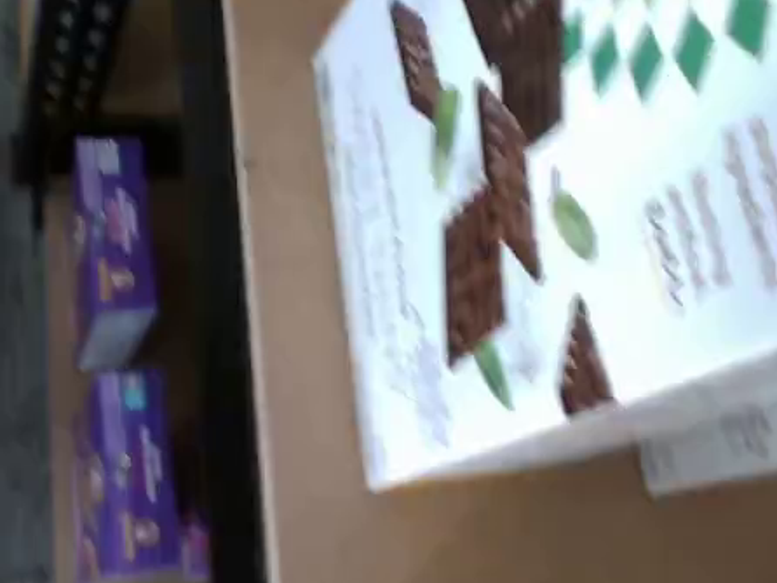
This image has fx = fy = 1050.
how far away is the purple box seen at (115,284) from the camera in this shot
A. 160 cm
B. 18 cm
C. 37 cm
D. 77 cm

D

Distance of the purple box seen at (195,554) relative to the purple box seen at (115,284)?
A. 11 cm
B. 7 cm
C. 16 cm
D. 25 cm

D

